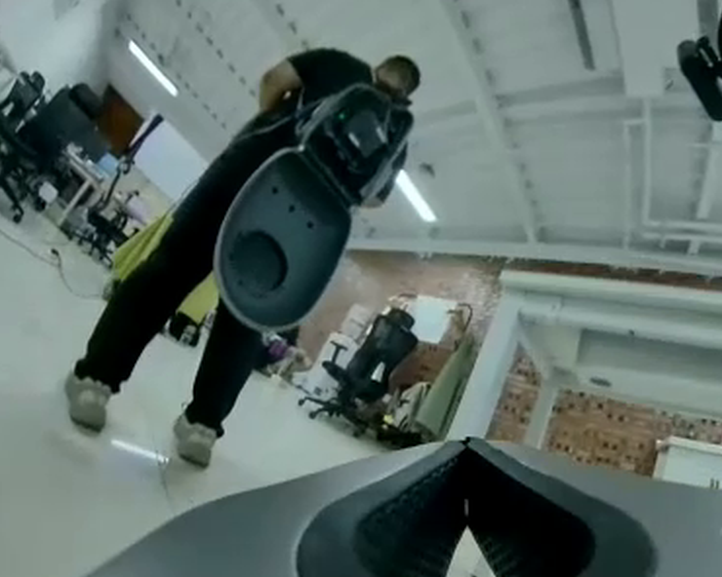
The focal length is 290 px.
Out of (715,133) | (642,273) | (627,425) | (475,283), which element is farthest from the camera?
(475,283)

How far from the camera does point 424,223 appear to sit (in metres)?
4.384

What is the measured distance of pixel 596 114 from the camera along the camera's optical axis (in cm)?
166.4

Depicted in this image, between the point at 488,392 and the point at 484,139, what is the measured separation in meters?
2.871

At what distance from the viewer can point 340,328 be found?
4.141 metres

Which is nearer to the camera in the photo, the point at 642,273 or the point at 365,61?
the point at 642,273

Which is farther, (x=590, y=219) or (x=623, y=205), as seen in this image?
(x=590, y=219)

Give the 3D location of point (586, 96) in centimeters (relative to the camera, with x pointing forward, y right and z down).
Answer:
(160.9, 161.7, -156.1)

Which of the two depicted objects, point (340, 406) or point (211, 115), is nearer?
point (340, 406)

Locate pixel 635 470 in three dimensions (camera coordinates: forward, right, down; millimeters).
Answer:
(1335, 1910, 1409)

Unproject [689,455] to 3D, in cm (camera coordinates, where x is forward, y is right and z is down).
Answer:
(89.4, 186.7, 105.1)

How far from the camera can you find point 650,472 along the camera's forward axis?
1.242m

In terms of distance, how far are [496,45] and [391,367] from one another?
282.3 centimetres

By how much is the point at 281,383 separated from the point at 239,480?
2.731 meters

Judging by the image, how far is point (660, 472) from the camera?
104.8 centimetres

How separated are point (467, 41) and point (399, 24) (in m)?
0.664

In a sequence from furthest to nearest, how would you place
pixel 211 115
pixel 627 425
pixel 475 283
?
pixel 211 115 → pixel 475 283 → pixel 627 425

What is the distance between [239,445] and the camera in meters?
1.161

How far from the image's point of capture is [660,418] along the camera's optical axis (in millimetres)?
1375

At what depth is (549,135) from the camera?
2108mm

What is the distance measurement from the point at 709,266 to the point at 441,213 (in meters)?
3.311

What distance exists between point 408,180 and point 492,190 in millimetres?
978

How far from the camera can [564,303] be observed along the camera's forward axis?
1.474 ft
